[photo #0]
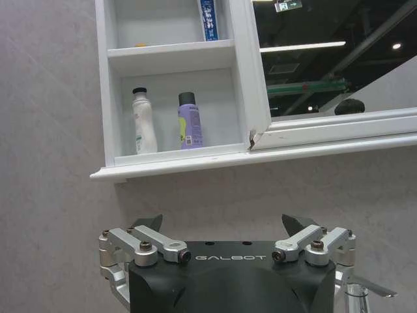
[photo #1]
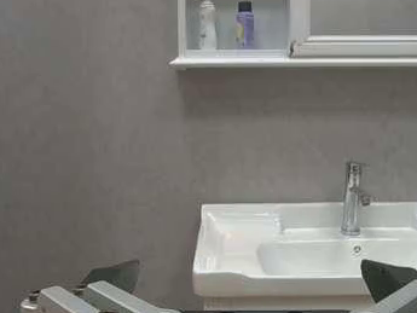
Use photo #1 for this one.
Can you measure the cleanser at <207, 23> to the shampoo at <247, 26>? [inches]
4.0 inches.

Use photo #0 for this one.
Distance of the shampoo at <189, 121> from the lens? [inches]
20.2 inches.

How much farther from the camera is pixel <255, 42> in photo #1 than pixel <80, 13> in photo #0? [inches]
25.3 inches.

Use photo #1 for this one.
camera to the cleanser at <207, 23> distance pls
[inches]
47.7 inches.

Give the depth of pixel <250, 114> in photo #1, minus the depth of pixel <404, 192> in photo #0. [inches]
27.5 inches.

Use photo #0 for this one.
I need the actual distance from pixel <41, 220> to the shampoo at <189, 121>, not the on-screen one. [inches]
15.8 inches.

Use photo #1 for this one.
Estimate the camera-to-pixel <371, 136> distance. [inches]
50.8 inches.

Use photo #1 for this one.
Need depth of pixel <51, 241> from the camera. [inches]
54.1 inches.

